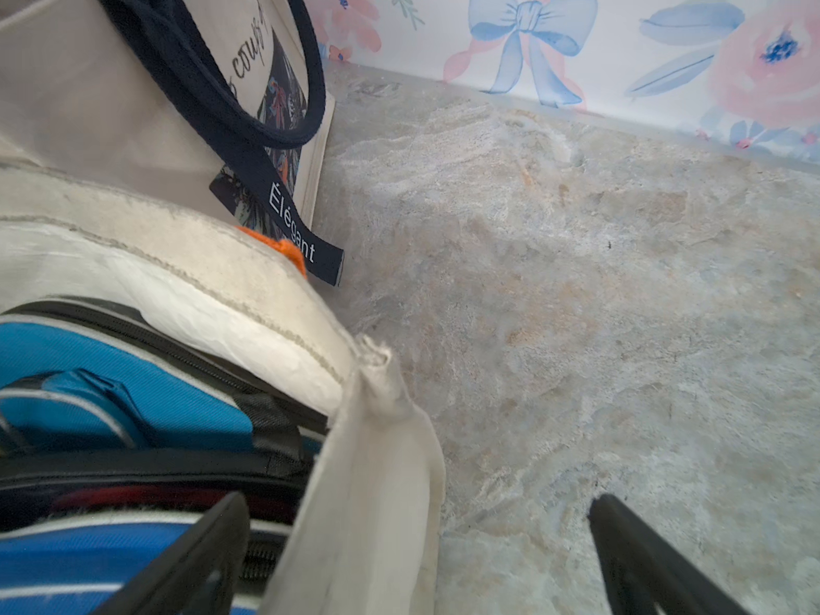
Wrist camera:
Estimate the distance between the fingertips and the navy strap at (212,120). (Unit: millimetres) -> ~223 mm
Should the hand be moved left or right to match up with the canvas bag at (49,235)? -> left
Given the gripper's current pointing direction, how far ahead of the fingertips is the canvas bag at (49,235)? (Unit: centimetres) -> ~7.5 cm
